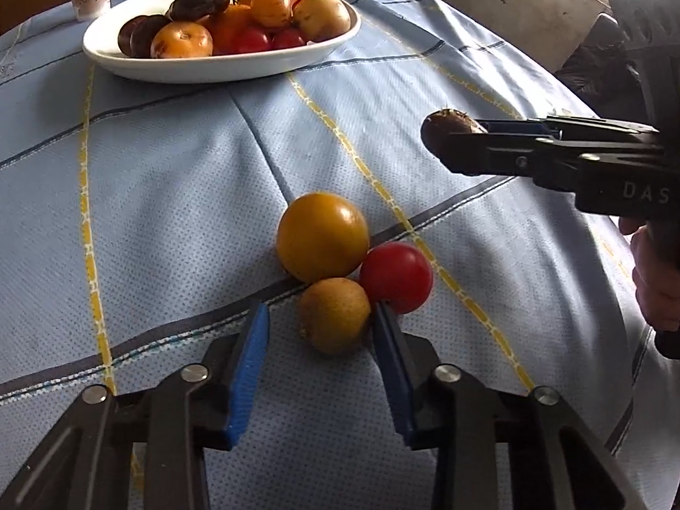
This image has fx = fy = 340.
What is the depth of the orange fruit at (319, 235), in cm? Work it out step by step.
Physical size ≈ 3.7 cm
Endpoints: (276, 244), (367, 226)
Size in the image = √((367 − 276)² + (244 − 226)²) = 93 px
Distance = focal length × physical size / size in the image = 340 × 3.7 / 93 = 13.5 cm
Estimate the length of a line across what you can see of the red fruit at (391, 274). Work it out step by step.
Physical size ≈ 3.0 cm
Endpoints: (361, 264), (431, 289)
Size in the image = √((431 − 361)² + (289 − 264)²) = 74 px
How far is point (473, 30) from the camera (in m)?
0.382
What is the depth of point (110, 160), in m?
0.171
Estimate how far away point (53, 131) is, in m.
0.182
